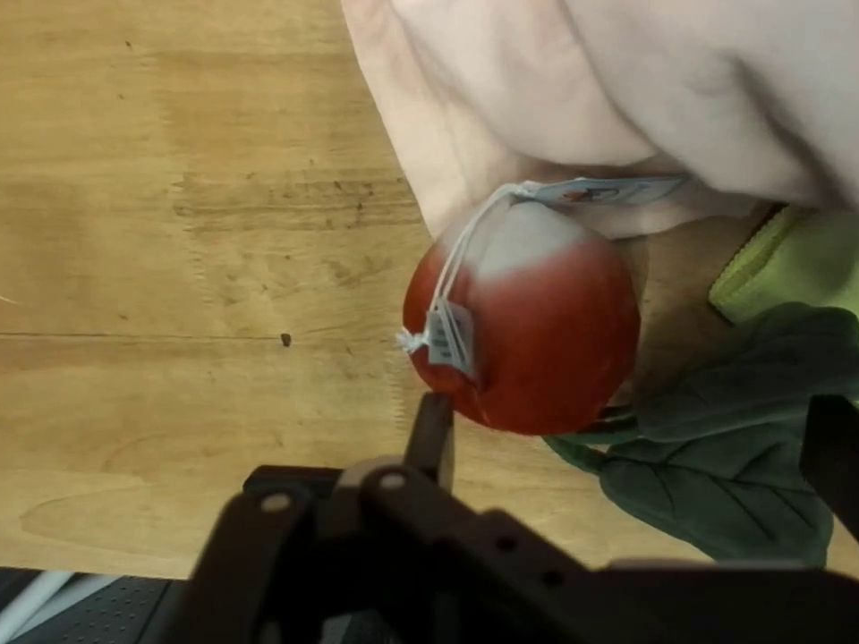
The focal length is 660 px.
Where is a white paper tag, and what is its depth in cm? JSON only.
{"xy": [633, 190], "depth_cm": 21.4}
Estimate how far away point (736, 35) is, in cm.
14.6
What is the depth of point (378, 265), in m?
0.271
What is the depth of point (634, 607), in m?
0.077
